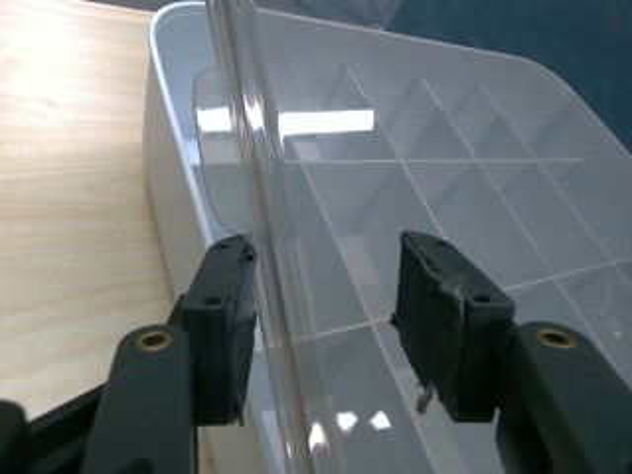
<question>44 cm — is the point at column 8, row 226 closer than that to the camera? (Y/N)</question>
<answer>Y.</answer>
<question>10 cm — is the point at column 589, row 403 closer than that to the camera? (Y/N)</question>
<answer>Y.</answer>
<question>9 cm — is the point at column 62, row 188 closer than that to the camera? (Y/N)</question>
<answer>N.</answer>
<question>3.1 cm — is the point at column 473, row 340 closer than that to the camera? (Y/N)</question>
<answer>N.</answer>
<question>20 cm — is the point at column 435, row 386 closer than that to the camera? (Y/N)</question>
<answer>Y.</answer>
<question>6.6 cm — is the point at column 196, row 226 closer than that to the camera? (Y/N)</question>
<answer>N.</answer>
